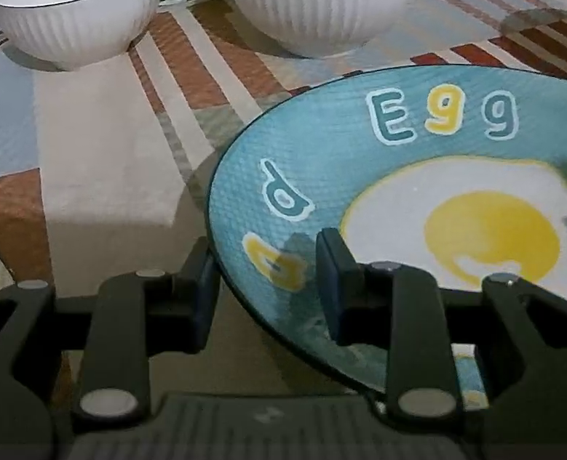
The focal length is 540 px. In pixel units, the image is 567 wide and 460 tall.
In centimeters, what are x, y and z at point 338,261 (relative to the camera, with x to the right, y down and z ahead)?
(1.3, 0.8, 12.8)

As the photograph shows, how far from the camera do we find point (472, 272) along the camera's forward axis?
18.6cm

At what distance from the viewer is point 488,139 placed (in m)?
0.232

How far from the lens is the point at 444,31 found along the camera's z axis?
337 mm

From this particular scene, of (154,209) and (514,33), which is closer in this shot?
(154,209)

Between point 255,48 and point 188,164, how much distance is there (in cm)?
11.6

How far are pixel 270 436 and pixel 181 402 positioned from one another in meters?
0.013

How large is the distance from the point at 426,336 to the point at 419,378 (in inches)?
0.50

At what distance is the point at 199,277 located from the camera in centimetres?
12.1

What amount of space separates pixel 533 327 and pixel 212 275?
78 mm

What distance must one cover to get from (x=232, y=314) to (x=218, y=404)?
0.121 metres

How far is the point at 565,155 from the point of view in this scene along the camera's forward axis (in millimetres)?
218

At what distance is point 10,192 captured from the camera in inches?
9.30

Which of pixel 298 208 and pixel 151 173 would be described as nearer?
pixel 298 208

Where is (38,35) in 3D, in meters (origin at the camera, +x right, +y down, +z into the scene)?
(-0.140, -0.106, 0.272)

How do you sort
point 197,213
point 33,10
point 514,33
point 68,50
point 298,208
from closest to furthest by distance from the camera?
1. point 298,208
2. point 197,213
3. point 33,10
4. point 68,50
5. point 514,33

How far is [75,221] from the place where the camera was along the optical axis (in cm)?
22.3

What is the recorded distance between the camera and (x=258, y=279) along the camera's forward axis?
6.24 inches

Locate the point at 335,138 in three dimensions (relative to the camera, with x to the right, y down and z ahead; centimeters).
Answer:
(2.2, -3.8, 22.4)

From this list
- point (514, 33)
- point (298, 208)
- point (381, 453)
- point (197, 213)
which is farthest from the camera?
point (514, 33)

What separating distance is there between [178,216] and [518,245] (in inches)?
5.35

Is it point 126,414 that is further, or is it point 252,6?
point 252,6

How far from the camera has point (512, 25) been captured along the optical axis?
1.132 ft
